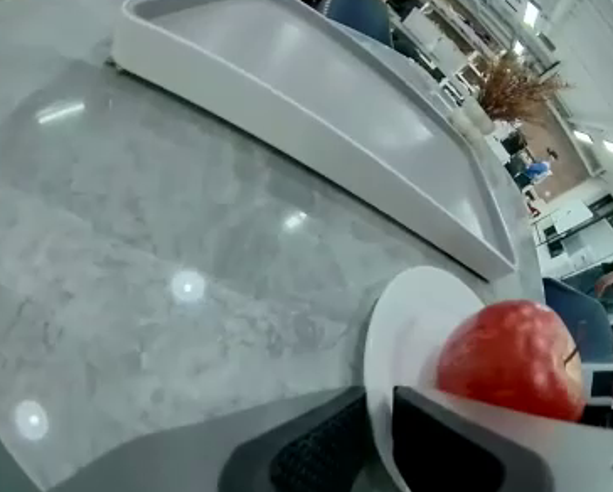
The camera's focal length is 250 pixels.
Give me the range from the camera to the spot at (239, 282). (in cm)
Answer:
11 centimeters.
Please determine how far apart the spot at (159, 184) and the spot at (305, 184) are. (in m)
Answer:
0.08 meters.
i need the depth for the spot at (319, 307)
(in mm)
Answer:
119 millimeters.
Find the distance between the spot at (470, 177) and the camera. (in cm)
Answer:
30 centimeters.
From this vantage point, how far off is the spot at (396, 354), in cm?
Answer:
12 centimeters.
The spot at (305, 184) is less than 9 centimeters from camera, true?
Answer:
No.
